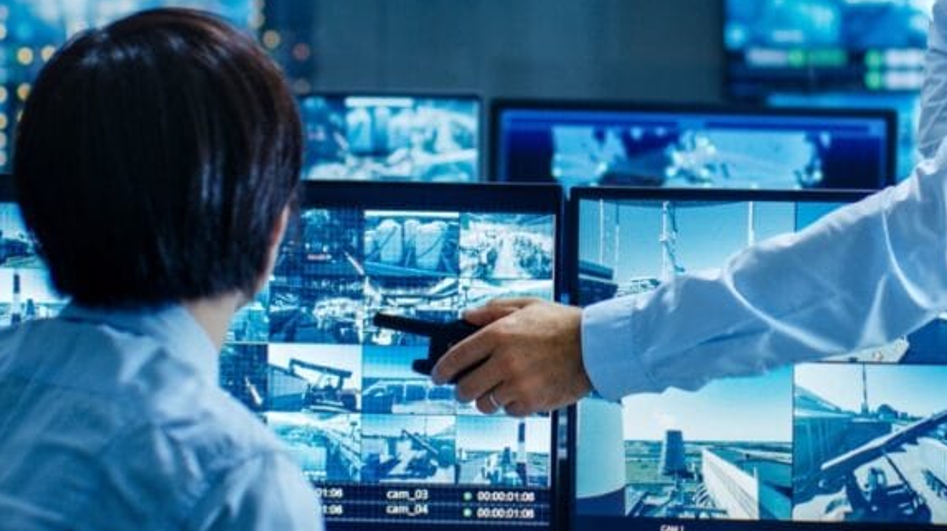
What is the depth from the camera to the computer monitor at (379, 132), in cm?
310.0
